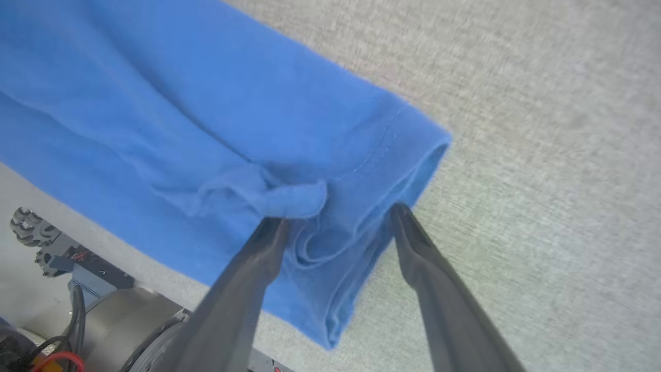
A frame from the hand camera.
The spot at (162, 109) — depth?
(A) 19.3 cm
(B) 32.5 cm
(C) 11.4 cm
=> C
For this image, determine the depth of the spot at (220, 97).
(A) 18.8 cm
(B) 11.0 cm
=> B
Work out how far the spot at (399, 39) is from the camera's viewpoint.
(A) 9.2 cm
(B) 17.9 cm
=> A
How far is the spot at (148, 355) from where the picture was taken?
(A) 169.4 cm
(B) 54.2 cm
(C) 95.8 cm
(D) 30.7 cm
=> D
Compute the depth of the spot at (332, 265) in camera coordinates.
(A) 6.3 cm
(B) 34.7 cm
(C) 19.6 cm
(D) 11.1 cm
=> D
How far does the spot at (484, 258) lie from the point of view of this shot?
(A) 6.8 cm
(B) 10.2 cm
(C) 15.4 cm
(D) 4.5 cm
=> B
